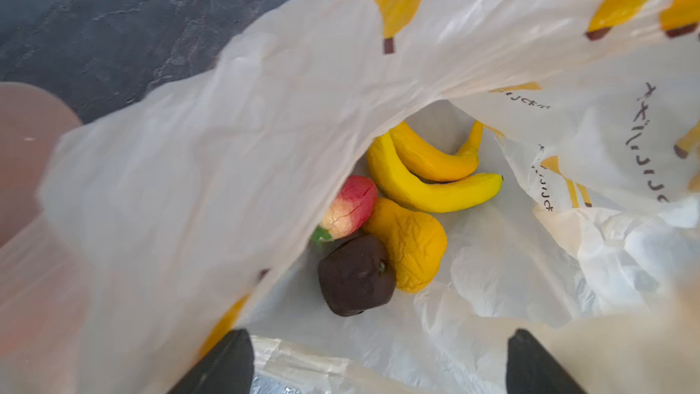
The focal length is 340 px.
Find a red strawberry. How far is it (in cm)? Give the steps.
Pixel: (353, 207)
Edges: (331, 240), (370, 178)
Apparent size = √((370 - 331)² + (240 - 178)²) = 73 px
True size ≈ 6.0 cm
Distance from the camera = focal length × true size / apparent size = 340 × 6.0 / 73 = 27.9 cm
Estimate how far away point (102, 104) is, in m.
0.235
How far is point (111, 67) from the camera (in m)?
0.243
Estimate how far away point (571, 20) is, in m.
0.104
